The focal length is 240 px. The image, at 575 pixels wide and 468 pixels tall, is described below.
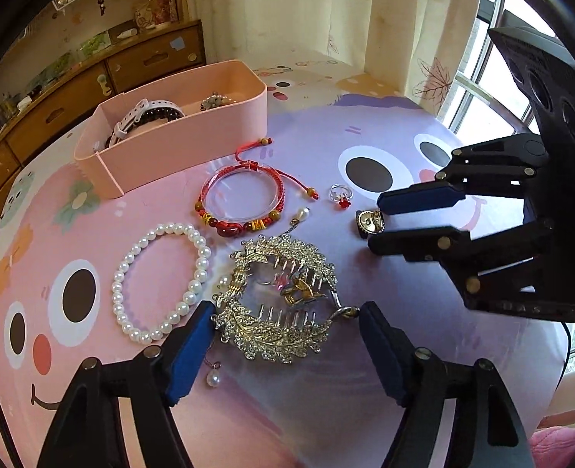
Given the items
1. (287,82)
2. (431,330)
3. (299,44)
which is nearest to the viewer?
(431,330)

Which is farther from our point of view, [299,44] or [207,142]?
[299,44]

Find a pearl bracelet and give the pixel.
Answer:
(159, 283)

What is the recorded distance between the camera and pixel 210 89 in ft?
0.770

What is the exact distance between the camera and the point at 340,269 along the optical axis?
5.37 inches

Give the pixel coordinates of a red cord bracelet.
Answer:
(242, 203)

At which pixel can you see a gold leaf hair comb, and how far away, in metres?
[282, 303], 0.123 metres

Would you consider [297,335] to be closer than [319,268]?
Yes

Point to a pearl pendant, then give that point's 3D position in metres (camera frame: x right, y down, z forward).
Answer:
[213,378], at (-0.038, 0.074, 0.101)

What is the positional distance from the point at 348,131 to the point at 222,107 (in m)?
0.124

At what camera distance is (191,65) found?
643 millimetres

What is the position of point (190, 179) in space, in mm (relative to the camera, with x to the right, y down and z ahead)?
(-76, -44, 173)

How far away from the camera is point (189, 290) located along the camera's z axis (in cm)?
12.5

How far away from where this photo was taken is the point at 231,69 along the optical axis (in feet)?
0.724

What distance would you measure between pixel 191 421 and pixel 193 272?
0.088 m

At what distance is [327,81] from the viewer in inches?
11.13

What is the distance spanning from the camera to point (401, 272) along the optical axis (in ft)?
0.446

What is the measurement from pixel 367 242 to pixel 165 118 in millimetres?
250

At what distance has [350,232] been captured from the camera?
0.493ft

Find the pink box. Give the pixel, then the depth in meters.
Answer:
(194, 137), 0.159 meters

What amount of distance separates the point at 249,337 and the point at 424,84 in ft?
1.167

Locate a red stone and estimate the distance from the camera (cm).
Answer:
(344,204), 15.8 cm

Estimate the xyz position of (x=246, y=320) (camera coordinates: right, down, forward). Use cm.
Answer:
(-2.0, 4.1, 10.6)
